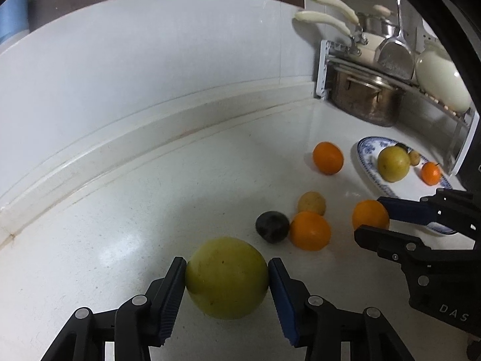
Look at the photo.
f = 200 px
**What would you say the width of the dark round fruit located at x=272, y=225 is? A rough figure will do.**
3 centimeters

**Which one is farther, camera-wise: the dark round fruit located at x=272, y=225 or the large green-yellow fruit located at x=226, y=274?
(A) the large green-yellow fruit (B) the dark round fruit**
(B) the dark round fruit

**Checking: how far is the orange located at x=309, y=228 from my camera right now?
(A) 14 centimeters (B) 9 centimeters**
(A) 14 centimeters

